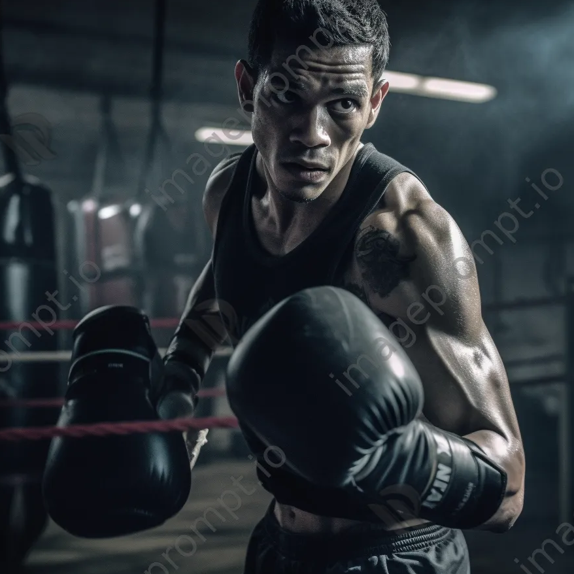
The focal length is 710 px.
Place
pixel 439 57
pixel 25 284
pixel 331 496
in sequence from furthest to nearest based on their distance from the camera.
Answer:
1. pixel 439 57
2. pixel 25 284
3. pixel 331 496

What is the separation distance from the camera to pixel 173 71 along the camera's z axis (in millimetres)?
5807

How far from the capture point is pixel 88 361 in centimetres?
121

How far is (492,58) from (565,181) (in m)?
1.14

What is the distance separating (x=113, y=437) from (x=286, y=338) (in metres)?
0.49

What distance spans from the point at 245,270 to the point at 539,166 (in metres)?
5.05

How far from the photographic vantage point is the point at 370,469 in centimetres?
75

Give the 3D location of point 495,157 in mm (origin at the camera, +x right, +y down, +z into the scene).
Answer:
(1895, -1172, 6417)

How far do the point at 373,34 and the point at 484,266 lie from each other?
686 centimetres

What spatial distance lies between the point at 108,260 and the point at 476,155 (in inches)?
144

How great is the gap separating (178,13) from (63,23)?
79cm

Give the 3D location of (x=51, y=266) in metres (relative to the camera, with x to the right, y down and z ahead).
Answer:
(-1.10, -0.10, 3.29)

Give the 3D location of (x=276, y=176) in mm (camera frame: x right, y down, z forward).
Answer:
(-14, -156, 994)

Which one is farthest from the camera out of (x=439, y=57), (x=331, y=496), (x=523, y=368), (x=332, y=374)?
(x=523, y=368)

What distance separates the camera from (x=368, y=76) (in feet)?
3.32

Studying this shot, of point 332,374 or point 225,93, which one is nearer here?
point 332,374

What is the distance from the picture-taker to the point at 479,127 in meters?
6.28

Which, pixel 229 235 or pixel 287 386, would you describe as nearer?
pixel 287 386

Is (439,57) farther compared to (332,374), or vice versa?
(439,57)

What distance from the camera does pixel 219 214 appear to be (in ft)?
3.99

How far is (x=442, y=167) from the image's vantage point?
6.58 m

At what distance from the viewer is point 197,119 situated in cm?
692

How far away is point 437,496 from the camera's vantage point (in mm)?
769
